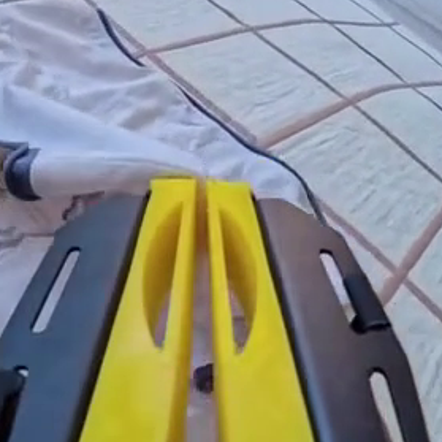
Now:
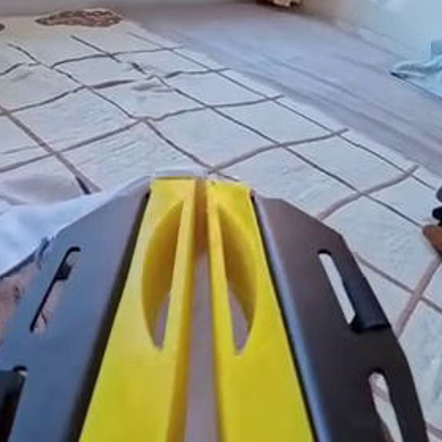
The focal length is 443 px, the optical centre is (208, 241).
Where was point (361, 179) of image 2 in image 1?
[409, 72]
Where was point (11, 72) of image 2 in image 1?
out of view
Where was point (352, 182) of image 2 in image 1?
[399, 72]
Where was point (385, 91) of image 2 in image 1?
[440, 1]
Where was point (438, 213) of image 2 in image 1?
out of view
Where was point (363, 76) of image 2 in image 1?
out of view
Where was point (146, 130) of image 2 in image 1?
out of view
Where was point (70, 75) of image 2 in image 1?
out of view
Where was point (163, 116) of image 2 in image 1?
out of view
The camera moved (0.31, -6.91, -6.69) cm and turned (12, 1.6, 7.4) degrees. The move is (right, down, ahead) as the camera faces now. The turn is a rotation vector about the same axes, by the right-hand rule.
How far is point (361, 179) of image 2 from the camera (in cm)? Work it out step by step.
Same point in image 1: (409, 72)
Lens distortion: too large to triangulate
Estimated depth: about 86.4 cm
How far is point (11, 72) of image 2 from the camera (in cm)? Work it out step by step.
Same point in image 1: out of view, so can't triangulate
Estimated depth: about 95.1 cm
